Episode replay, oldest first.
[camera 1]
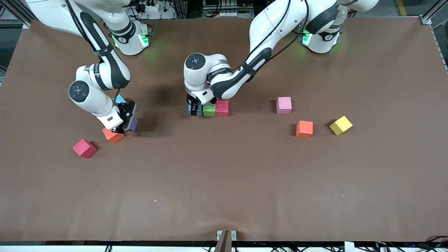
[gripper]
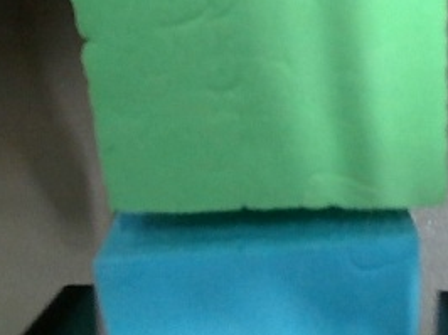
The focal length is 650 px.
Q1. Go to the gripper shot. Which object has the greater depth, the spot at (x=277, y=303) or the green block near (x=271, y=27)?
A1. the spot at (x=277, y=303)

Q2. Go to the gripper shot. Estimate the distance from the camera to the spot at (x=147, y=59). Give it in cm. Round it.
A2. 10 centimetres

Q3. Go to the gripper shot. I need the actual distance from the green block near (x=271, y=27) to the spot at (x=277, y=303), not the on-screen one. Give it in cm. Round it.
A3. 5 centimetres

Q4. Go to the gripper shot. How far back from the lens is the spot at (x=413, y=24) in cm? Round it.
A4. 10 centimetres

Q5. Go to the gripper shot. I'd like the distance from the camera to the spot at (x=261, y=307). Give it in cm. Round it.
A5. 12 centimetres

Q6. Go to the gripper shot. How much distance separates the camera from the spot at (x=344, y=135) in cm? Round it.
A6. 11 centimetres

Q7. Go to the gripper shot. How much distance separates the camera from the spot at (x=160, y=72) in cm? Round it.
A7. 10 centimetres

